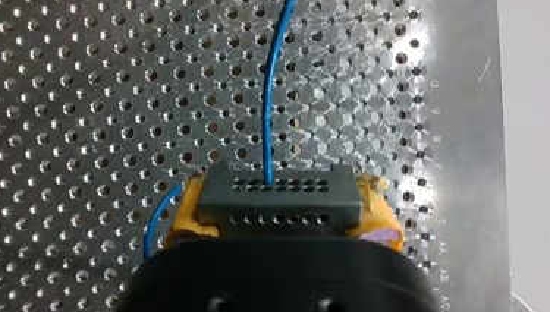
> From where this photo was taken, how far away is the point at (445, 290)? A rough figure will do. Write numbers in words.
thirty-two centimetres
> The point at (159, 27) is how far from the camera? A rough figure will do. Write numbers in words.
thirty-two centimetres
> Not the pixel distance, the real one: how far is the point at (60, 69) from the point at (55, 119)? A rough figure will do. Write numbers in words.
four centimetres
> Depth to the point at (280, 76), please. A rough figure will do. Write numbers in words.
thirty-two centimetres
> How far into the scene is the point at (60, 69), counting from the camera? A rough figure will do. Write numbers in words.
thirty-two centimetres
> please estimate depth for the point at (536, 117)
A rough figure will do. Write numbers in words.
thirty-four centimetres
